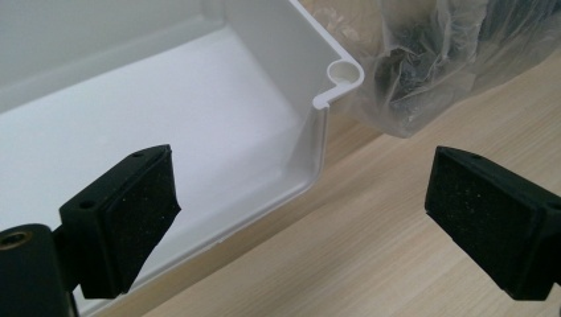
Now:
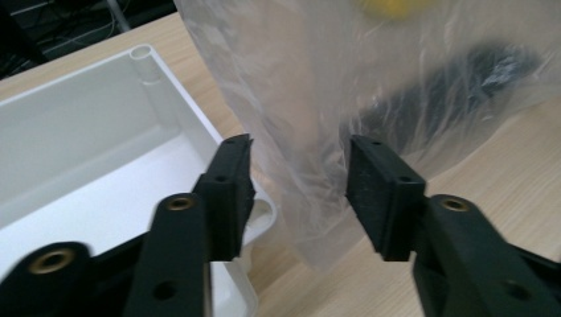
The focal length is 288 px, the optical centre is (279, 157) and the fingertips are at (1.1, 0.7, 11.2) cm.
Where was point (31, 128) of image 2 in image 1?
out of view
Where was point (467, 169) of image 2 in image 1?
[508, 91]
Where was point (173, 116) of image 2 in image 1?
[222, 6]
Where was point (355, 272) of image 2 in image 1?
[399, 166]
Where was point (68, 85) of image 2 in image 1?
out of view
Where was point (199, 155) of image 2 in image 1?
[248, 49]
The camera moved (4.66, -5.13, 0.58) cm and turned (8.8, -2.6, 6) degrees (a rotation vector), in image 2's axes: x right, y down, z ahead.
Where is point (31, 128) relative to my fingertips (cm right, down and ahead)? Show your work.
Match in image 1: out of view, so can't triangulate
Estimated depth ≈ 23.1 cm
Right of the camera ≈ -20.2 cm
Down from the camera ≈ -2.4 cm
From the fingertips = (right, down, depth) − fingertips = (-20.2, -2.4, 23.1) − (1.1, 0.7, 11.2) = (-21.3, -3.1, 11.9) cm
If I closed now, would that point be between the fingertips? no
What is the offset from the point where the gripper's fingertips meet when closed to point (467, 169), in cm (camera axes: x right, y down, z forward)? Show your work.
Match in image 1: (508, 91)
Lens distortion: small
Corrected for the turn = (508, 91) rotated by (-8.8, 2.6, -6) degrees = (517, 110)
Disparity in y = 110 − 169 = -59 px
Pixels from centre = 110 − 157 = -47 px
Depth = (focal length × move down − pixels from centre × move ahead) ÷ disparity = (288 × (-5.13) − (-47) × 0.58) ÷ (-59) = (-1477.44 − (-27.26)) ÷ (-59) = -1450.18 ÷ (-59) = 24.6 cm
Right of the camera ≈ 16.3 cm
Down from the camera ≈ 1.0 cm
From the fingertips = (right, down, depth) − fingertips = (16.3, 1.0, 24.6) − (1.1, 0.7, 11.2) = (15.2, 0.3, 13.4) cm
If I closed now, would that point be between the fingertips? no
